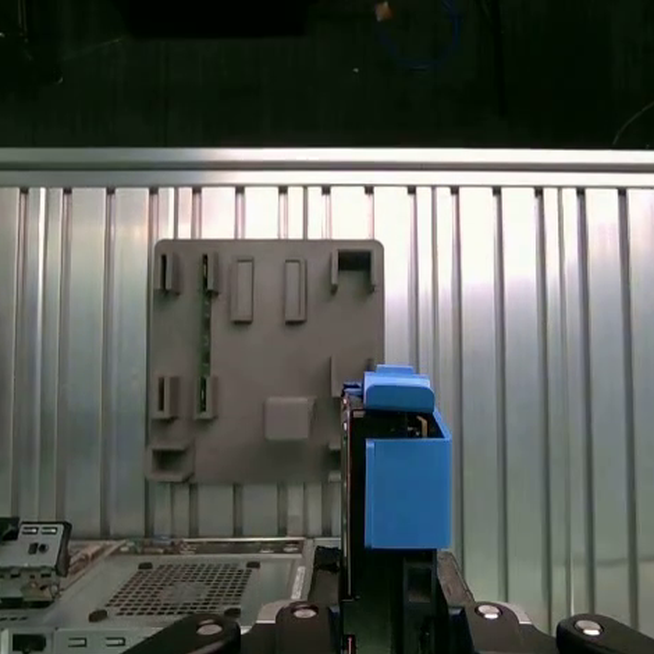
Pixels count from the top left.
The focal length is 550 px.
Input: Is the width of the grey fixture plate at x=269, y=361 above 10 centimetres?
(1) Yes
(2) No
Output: (1)
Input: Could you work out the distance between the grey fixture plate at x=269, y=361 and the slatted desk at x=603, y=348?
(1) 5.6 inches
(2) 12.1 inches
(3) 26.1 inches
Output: (2)
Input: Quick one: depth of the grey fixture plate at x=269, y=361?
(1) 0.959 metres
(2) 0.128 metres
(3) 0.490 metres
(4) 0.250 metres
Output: (3)
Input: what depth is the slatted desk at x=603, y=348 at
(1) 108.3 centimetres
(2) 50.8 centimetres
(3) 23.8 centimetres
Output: (2)
